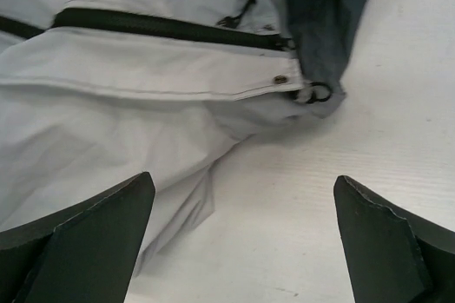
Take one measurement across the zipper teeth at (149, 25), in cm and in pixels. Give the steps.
True size: about 17.4 cm
Opposite edges: (56, 16), (284, 40)
Size in the image = sqrt((284 - 56)^2 + (40 - 16)^2) = 229 px
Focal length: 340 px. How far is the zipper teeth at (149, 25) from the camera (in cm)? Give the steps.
Distance from the camera = focal length * true size / size in the image = 340 * 17.4 / 229 = 25.8 cm
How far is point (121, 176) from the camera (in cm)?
26.7
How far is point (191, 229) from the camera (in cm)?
32.9
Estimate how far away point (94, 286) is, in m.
0.099
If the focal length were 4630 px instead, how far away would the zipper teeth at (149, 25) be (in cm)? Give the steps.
Distance from the camera = focal length * true size / size in the image = 4630 * 17.4 / 229 = 351.8 cm
